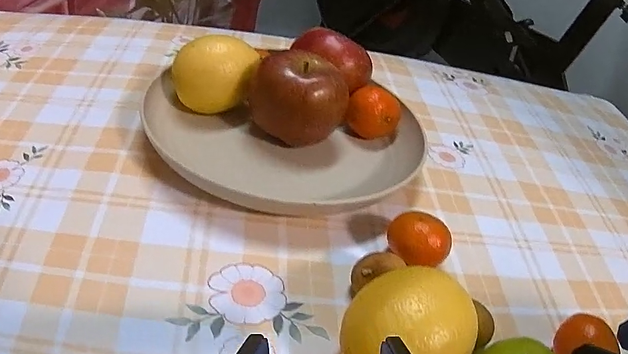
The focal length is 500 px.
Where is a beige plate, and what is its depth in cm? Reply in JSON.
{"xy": [340, 174], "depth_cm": 32.9}
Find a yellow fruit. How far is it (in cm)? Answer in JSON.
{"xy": [418, 303], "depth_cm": 19.8}
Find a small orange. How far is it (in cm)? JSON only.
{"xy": [418, 237], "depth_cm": 26.5}
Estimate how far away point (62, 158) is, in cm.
29.0
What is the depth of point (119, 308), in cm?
22.4
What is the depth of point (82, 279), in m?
0.230
